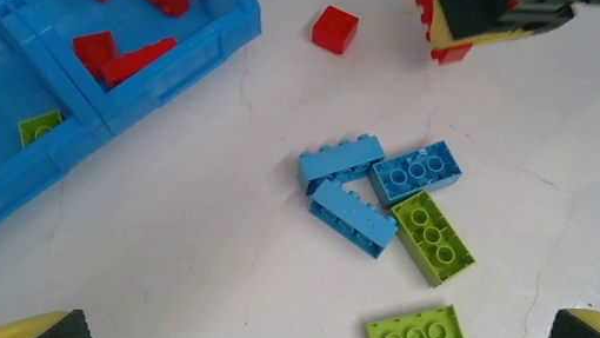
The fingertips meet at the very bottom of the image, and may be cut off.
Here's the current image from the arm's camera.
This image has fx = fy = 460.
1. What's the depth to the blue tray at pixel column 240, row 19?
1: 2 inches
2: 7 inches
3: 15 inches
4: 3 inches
3: 15 inches
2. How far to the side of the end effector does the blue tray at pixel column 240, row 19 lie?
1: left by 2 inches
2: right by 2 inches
1: left by 2 inches
